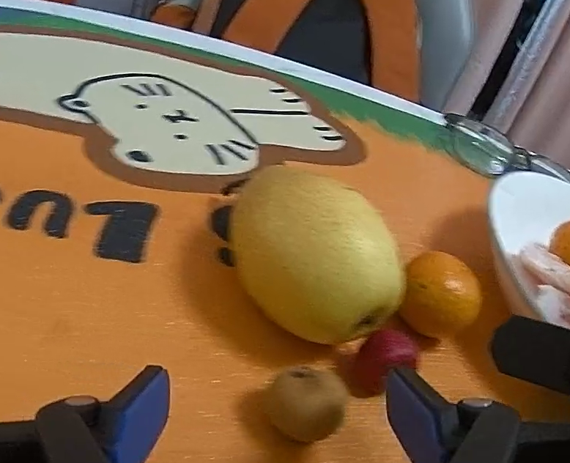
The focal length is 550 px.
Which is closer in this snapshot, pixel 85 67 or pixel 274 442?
pixel 274 442

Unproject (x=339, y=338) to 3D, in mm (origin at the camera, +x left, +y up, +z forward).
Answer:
(-20, -39, 196)

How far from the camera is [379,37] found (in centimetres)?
65.7

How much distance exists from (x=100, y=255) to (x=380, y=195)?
0.178 metres

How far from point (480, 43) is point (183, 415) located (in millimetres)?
1575

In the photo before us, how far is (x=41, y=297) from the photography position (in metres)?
0.193

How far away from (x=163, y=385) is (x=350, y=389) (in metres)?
0.098

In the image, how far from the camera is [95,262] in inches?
8.51

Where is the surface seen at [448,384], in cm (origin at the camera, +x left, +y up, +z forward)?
(-7.2, -6.7, 22.7)

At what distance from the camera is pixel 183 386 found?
7.33 inches

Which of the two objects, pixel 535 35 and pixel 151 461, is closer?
pixel 151 461

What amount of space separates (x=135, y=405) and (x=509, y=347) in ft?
0.356

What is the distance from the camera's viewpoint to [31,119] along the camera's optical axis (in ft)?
0.907

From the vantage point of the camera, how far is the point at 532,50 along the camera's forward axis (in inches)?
58.39

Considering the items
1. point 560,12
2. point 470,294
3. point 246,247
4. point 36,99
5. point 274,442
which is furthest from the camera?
point 560,12

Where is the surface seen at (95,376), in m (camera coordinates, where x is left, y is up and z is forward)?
(0.066, -0.050, 0.177)

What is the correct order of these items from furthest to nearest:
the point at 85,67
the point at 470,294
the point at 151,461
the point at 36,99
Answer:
the point at 85,67
the point at 36,99
the point at 470,294
the point at 151,461

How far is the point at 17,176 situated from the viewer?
23.9 centimetres

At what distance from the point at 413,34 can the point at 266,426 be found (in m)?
0.606

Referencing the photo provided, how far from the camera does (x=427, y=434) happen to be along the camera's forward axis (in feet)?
0.359

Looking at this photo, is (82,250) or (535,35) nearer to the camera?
(82,250)

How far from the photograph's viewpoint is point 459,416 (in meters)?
0.104

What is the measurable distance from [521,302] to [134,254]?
6.97 inches
